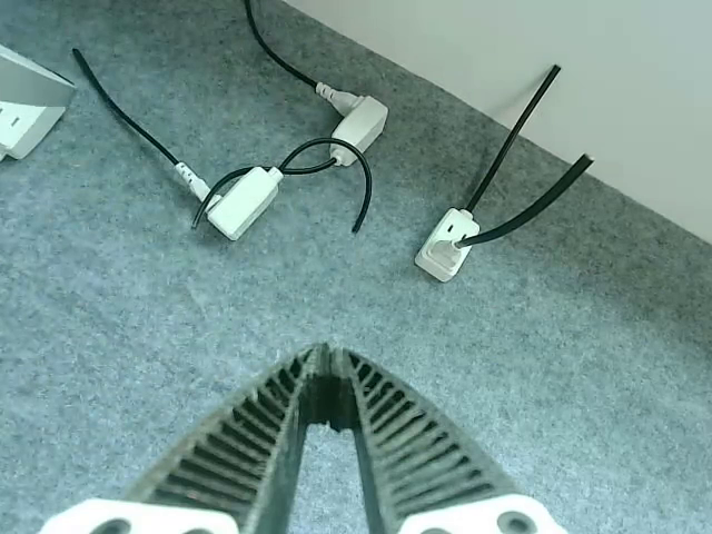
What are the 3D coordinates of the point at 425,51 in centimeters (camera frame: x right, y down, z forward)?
(4.4, -17.0, 39.6)

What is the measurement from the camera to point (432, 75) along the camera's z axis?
1.350 feet

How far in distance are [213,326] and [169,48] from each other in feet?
0.715

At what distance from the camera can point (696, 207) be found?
0.407 meters

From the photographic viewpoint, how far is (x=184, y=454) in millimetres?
88

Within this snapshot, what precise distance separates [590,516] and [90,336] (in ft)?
1.138

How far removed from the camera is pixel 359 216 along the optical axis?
0.369 metres

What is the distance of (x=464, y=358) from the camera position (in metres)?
0.356

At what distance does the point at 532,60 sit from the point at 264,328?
26.7cm

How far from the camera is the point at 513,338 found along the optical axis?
369 millimetres

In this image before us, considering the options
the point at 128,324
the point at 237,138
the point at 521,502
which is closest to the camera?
the point at 521,502

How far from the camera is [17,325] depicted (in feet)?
0.989

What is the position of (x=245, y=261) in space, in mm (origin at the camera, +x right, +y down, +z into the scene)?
(-85, -4, 344)

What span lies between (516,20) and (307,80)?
0.159 metres

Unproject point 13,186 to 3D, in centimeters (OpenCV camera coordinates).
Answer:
(-23.1, -5.3, 32.6)

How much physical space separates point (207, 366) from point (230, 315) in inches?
1.40

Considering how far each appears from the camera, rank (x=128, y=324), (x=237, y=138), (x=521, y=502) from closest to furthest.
(x=521, y=502) → (x=128, y=324) → (x=237, y=138)

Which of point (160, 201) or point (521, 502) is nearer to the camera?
point (521, 502)

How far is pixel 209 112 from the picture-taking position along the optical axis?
0.373 meters

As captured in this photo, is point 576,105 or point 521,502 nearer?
point 521,502

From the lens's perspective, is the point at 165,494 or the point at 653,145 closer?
the point at 165,494

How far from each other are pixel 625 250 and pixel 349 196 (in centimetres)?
23.0

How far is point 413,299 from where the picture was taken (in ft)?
1.187
